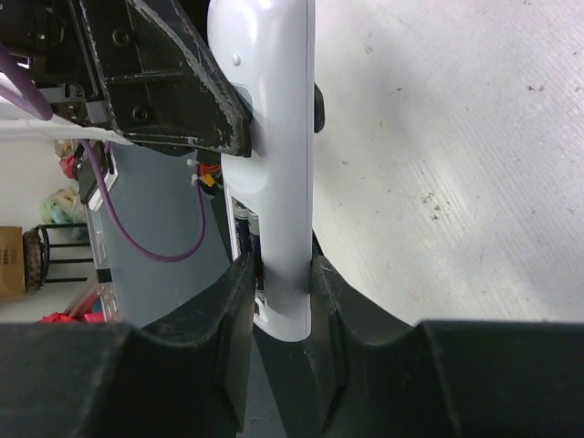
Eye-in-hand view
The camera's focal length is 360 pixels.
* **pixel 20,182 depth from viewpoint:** 80.7 in
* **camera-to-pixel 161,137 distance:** 5.6 in
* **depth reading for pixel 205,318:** 3.2 in
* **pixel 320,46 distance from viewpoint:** 14.5 in
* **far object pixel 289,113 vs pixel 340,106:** Pixel 340,106
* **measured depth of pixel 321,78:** 14.4 in
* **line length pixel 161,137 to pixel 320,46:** 11.1 in
